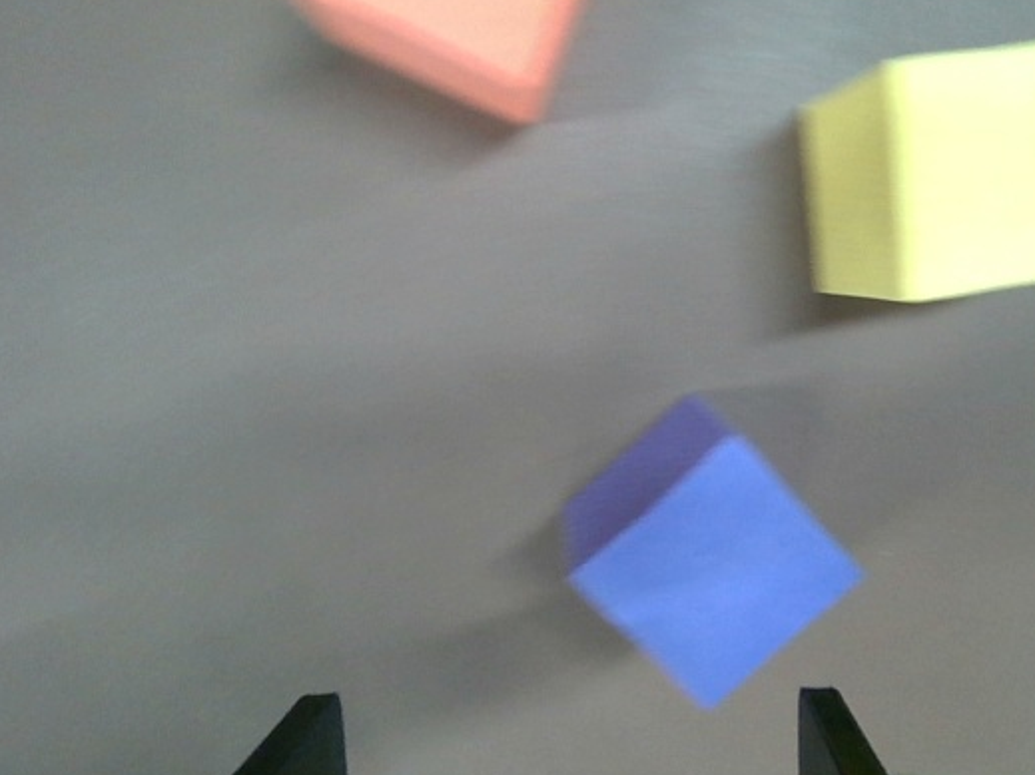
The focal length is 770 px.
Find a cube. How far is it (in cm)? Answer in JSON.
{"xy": [966, 172], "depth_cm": 19.5}
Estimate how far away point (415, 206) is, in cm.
24.0
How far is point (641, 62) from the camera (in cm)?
23.8
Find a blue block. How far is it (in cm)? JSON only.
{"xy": [700, 554], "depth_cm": 21.1}
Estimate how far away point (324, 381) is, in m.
0.25
